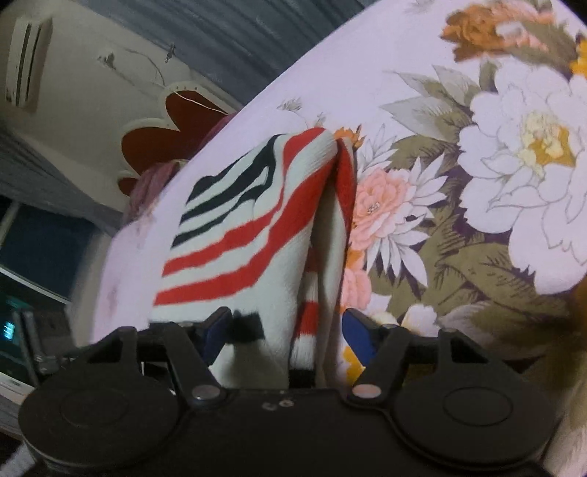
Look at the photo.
The range from the camera to the spot at x=493, y=142 is 11 cm.
The distance from the camera to the spot at x=190, y=135 is 164 cm.
The distance from the camera to the spot at x=362, y=175 exceeds that to the spot at x=493, y=127 by 7 cm.
From the lens, the spot at x=430, y=193 is about 13 cm away.
The camera depth at the spot at x=423, y=314 is 11 cm.
The spot at x=463, y=145 appears at a camera distance of 12 cm.
A string stretched from the spot at x=493, y=127 to the spot at x=190, y=135 would measure 187 cm.
